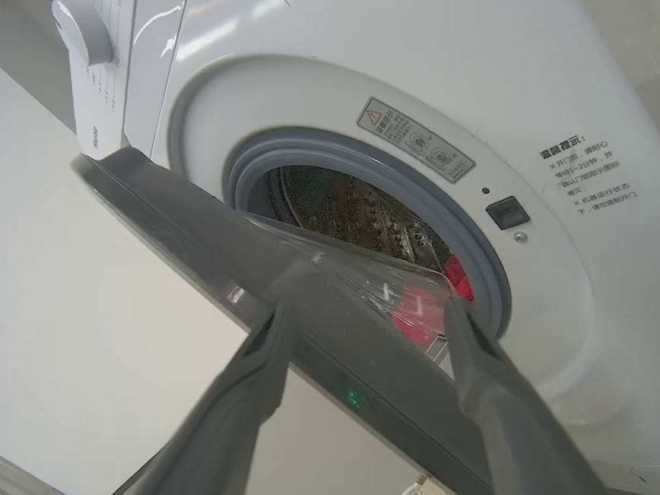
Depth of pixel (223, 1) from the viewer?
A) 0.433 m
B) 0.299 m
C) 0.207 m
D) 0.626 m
C
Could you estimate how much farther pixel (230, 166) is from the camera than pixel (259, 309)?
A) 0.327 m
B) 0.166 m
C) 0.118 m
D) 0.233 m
D
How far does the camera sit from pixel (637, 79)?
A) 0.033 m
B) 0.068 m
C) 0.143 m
C
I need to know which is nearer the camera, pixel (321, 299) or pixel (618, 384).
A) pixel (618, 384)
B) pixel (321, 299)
B
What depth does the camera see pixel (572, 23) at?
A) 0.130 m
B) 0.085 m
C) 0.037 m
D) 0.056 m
A
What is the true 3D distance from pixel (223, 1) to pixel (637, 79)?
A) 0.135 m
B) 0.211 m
B
